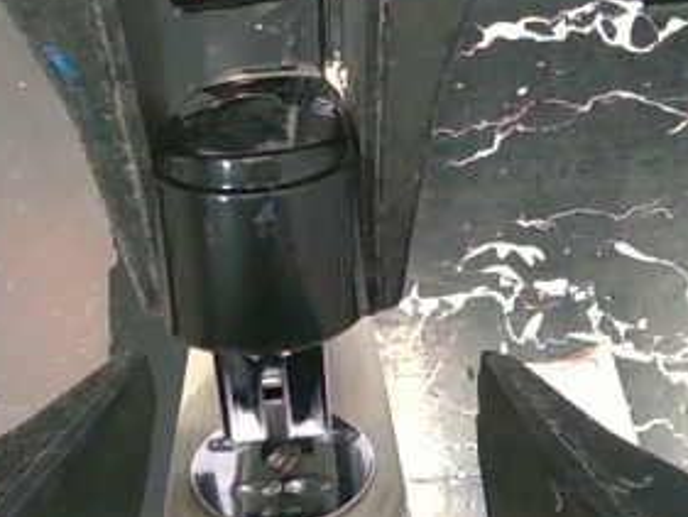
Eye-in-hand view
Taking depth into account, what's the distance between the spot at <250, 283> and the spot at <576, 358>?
13.0 inches.

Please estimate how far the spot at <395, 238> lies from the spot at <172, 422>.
14.5 inches.

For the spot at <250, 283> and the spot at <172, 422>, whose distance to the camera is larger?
The spot at <172, 422>.

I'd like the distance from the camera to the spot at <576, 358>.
16.8 inches.

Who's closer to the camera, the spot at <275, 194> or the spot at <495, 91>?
The spot at <275, 194>.

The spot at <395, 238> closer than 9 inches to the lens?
Yep.

